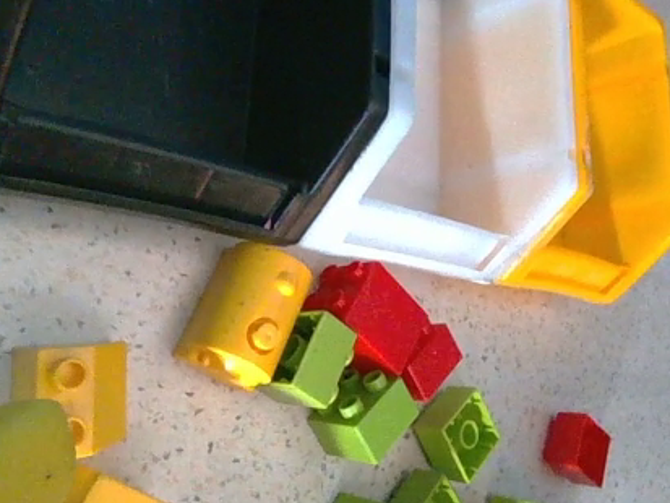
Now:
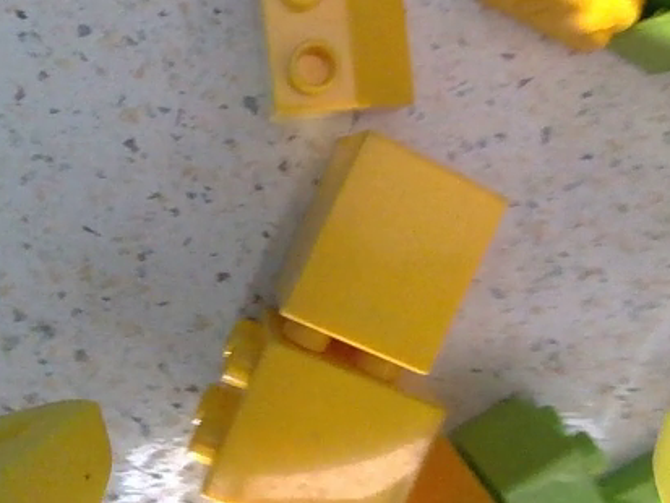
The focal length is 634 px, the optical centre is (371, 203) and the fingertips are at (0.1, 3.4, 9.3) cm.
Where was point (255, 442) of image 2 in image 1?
out of view
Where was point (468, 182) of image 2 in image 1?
[158, 501]
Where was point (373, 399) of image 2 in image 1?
out of view
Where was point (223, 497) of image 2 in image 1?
out of view
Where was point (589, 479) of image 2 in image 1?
out of view
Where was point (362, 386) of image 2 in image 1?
out of view
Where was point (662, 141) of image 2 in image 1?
[284, 446]
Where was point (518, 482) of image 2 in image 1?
out of view
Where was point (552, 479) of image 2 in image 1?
out of view
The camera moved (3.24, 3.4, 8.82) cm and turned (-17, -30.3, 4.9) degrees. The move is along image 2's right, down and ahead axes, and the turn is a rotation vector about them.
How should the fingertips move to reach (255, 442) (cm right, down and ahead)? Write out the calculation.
Same point in image 1: out of view, so can't triangulate
Depth by eye ≈ 11.7 cm
Right of the camera = (x − centre x) × depth ÷ focal length = (255 − 371) × 11.7 ÷ 634 = -2.1 cm
Down from the camera = (y − centre y) × depth ÷ focal length = (442 − 203) × 11.7 ÷ 634 = 4.4 cm
Offset = (right, down, depth) − fingertips = (-2.1, 4.4, 11.7) − (0.1, 3.4, 9.3) = (-2.2, 1.0, 2.4) cm
Between the fingers? no
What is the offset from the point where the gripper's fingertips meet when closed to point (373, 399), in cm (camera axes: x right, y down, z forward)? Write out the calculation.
Same point in image 1: out of view, so can't triangulate
Depth by eye ≈ 12.1 cm
Right of the camera = (x − centre x) × depth ÷ focal length = (373 − 371) × 12.1 ÷ 634 = 0.0 cm
Down from the camera = (y − centre y) × depth ÷ focal length = (399 − 203) × 12.1 ÷ 634 = 3.7 cm
Offset = (right, down, depth) − fingertips = (0.0, 3.7, 12.1) − (0.1, 3.4, 9.3) = (-0.1, 0.3, 2.8) cm
Between the fingers? no
